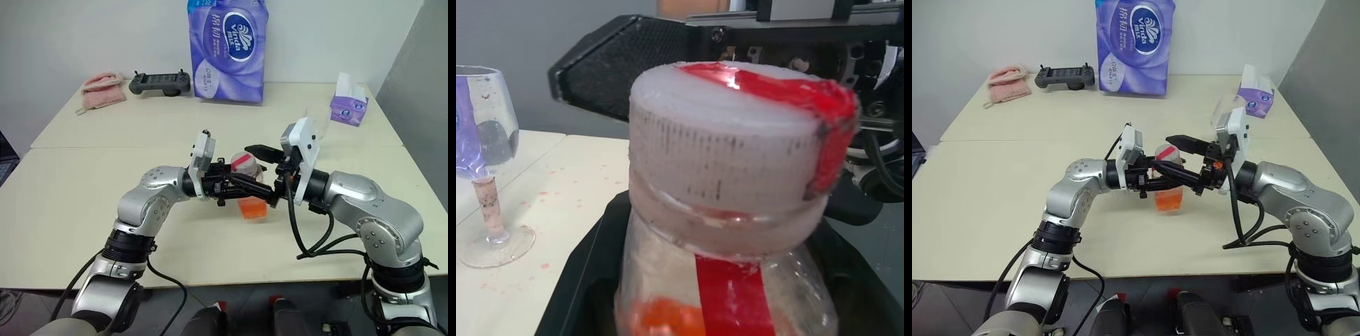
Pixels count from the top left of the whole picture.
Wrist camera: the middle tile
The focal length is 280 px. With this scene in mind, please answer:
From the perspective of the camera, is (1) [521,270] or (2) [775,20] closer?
(2) [775,20]

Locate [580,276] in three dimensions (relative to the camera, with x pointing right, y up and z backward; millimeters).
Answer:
(-22, -23, -61)

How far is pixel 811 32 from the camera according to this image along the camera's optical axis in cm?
8.9

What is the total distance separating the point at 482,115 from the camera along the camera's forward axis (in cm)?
21.7

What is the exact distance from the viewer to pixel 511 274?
258 millimetres

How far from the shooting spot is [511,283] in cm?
24.9

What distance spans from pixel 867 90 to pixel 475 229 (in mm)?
371

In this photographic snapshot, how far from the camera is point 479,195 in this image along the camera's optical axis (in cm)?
25.4

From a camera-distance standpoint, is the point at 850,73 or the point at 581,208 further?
the point at 581,208

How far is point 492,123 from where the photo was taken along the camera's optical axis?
22.4cm

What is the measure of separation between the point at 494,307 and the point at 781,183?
0.873 feet

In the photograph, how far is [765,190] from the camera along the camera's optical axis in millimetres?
62

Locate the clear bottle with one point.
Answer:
(725, 294)

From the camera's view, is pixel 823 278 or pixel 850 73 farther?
pixel 850 73

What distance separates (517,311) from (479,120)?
0.16 metres

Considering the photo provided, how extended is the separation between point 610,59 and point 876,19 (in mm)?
81

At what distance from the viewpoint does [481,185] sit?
0.25 meters

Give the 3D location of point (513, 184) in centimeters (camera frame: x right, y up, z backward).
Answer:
(-23.9, -1.9, -39.5)
